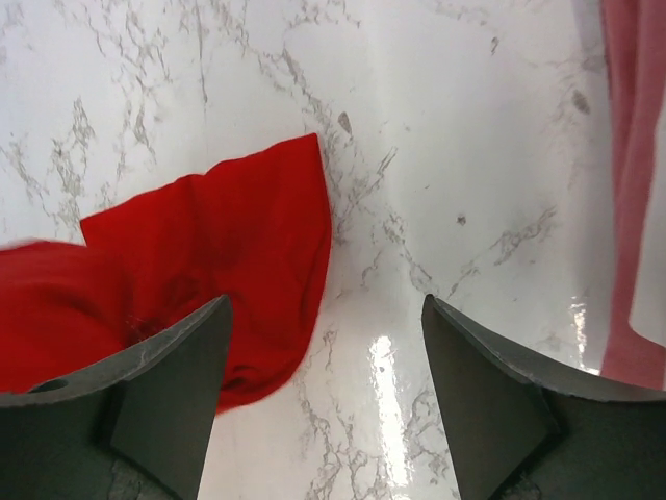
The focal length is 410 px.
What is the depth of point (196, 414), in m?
0.11
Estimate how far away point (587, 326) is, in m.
0.20
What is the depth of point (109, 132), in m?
0.36
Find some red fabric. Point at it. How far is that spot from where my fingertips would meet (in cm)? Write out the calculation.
Where the fingertips would meet: pixel (326, 308), depth ≈ 14.9 cm
Red fabric: pixel (241, 229), depth ≈ 27.6 cm
Forward = object depth - fingertip depth = 27.6 - 14.9 = 12.7 cm
Right of the fingertips ≈ -5.9 cm
Down from the fingertips ≈ -3.5 cm
Straight-line distance = sqrt(forward^2 + right^2 + down^2) = sqrt(12.7^2 + (-5.9)^2 + (-3.5)^2) = 14.4 cm
